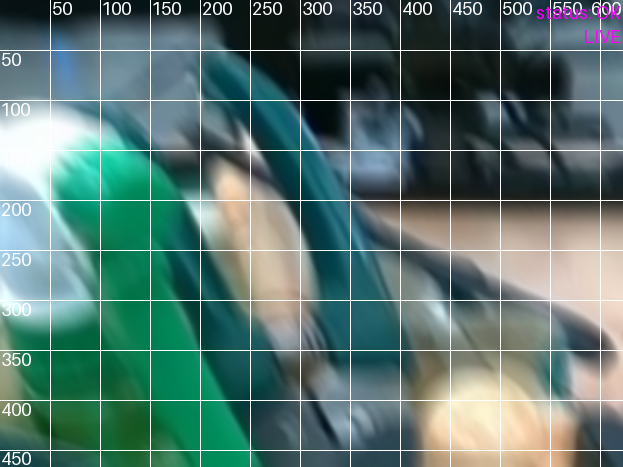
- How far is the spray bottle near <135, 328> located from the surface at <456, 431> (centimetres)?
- 7.2 centimetres.
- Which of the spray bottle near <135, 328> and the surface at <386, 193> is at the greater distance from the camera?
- The surface at <386, 193>.
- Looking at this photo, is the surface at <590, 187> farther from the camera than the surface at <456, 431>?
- Yep.
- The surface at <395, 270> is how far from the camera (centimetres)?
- 24.5 centimetres.
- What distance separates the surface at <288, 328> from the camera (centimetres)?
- 22.9 centimetres.
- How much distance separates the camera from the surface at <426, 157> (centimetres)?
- 75.9 centimetres.
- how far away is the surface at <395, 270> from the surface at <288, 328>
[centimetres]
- 3.3 centimetres.
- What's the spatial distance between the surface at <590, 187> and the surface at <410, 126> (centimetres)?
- 14.7 centimetres.
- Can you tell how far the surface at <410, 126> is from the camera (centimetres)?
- 77.5 centimetres.
